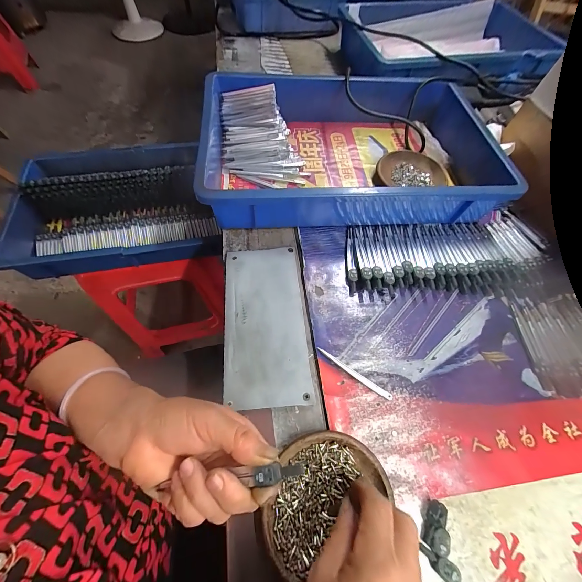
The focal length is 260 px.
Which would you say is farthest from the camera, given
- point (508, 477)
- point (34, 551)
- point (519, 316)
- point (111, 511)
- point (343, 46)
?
point (343, 46)

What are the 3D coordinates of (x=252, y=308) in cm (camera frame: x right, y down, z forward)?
(-4.6, 2.1, 32.1)

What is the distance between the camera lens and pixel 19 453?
185 mm

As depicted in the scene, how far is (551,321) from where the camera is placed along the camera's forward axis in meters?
0.34

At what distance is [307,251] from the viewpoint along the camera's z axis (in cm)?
37.3

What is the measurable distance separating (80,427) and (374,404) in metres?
0.28

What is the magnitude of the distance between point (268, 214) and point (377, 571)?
0.34 m

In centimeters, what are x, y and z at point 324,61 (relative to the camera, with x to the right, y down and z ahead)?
(8.1, -55.6, 64.0)

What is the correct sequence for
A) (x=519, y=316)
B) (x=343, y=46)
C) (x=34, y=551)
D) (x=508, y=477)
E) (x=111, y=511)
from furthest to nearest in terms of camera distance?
1. (x=343, y=46)
2. (x=519, y=316)
3. (x=508, y=477)
4. (x=111, y=511)
5. (x=34, y=551)

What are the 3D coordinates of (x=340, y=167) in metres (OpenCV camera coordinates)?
(0.085, -0.214, 0.456)

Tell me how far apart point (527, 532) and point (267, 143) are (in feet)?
1.84

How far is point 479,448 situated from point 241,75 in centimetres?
60.8

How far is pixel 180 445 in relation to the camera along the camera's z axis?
19.4 centimetres

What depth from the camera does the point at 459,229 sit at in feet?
1.32

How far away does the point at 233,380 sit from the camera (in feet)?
0.93

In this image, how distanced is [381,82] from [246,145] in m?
0.27

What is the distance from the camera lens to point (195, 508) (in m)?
0.18

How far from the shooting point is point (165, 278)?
592 millimetres

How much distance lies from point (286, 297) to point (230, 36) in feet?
2.31

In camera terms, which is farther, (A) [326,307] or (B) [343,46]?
(B) [343,46]

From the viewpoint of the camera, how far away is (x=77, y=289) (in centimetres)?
101.6

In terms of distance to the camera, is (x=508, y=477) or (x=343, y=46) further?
(x=343, y=46)

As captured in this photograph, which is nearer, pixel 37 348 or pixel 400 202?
pixel 37 348
